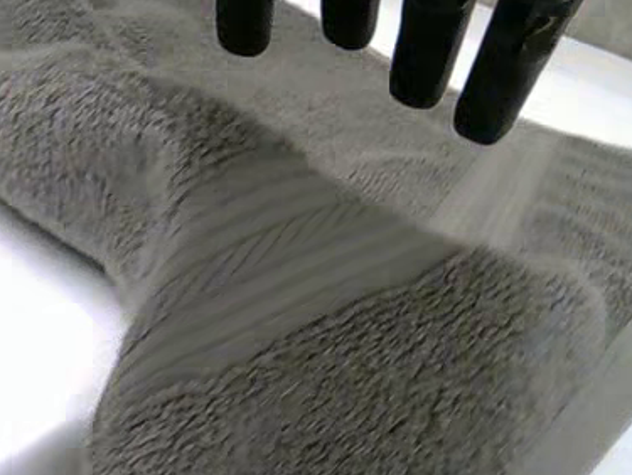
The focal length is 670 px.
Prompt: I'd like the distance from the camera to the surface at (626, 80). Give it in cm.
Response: 64.6 cm.

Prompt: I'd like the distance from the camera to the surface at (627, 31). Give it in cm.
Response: 69.5 cm.

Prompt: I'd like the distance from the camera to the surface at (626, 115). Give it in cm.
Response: 58.7 cm.

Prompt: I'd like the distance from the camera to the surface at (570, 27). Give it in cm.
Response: 72.2 cm.

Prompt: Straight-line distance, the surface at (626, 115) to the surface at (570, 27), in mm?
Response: 174 mm.

